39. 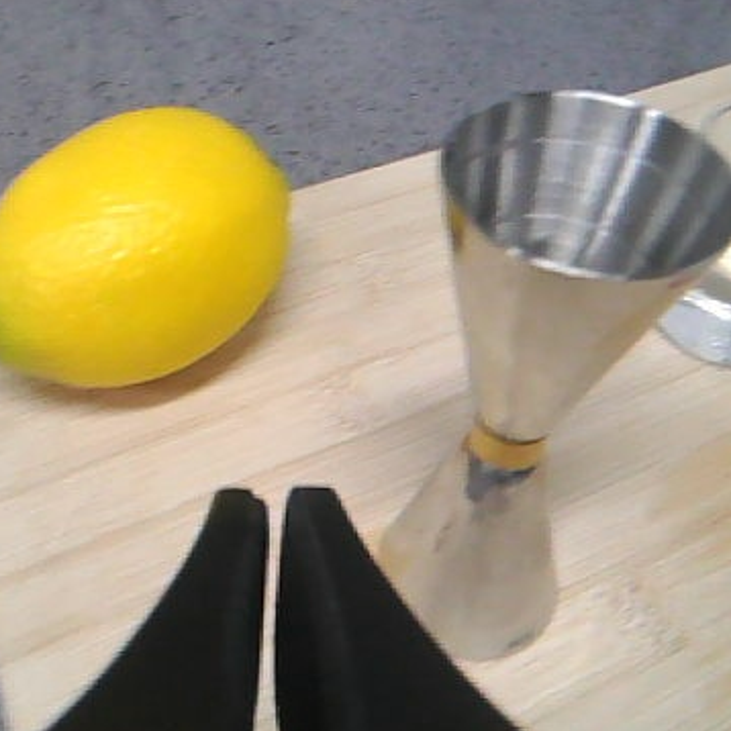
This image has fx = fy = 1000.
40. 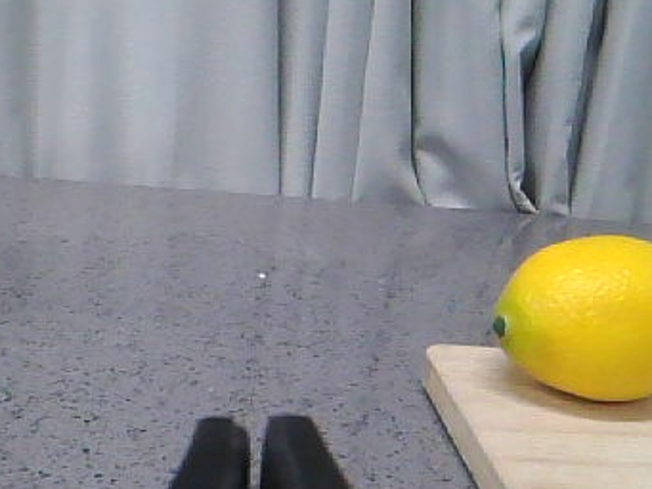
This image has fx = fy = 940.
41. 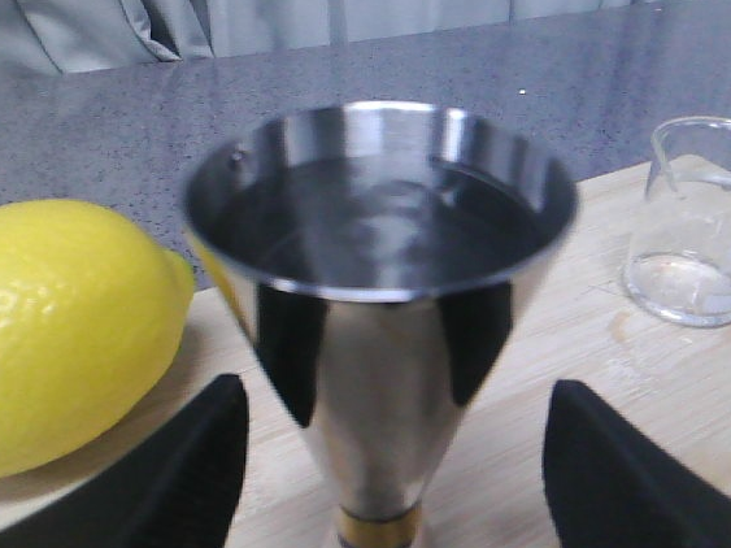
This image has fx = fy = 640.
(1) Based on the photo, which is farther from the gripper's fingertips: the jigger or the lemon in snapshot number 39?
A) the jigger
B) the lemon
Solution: B
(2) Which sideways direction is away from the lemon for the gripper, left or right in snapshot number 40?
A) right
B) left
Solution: B
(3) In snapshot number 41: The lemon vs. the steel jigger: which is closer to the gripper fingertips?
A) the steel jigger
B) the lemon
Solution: A
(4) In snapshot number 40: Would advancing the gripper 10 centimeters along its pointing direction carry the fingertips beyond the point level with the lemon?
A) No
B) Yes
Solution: A
